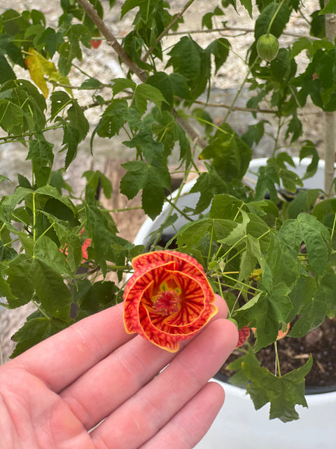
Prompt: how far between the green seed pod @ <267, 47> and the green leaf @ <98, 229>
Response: Around 171 mm

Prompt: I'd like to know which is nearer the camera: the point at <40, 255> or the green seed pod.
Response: The point at <40, 255>

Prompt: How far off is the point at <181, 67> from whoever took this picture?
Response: Around 586 mm

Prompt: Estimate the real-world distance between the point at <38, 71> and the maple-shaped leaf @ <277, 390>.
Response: Around 318 mm

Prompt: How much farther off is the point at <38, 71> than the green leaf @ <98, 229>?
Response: Around 127 mm

